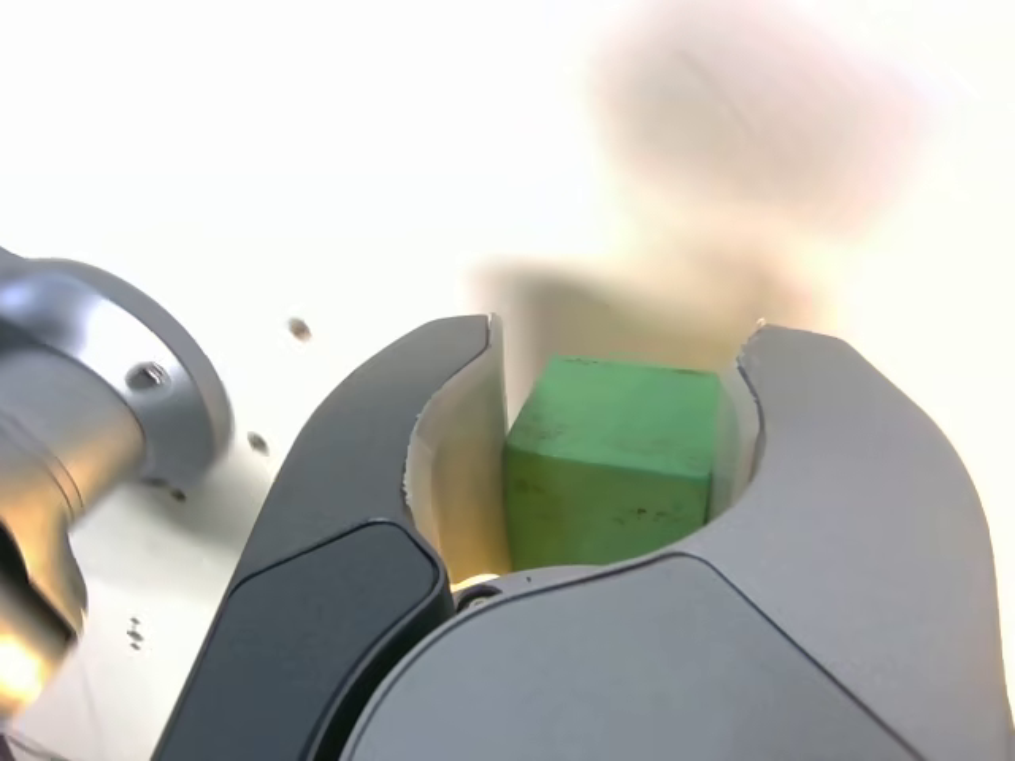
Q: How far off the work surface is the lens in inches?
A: 6.4 inches
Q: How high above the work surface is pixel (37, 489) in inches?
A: 2.6 inches
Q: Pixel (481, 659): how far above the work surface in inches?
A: 5.3 inches
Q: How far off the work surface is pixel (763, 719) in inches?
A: 5.3 inches
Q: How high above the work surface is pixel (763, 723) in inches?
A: 5.3 inches
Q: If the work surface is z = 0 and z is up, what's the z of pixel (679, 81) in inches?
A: 0.0 inches
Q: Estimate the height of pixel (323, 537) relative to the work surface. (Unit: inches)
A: 4.8 inches
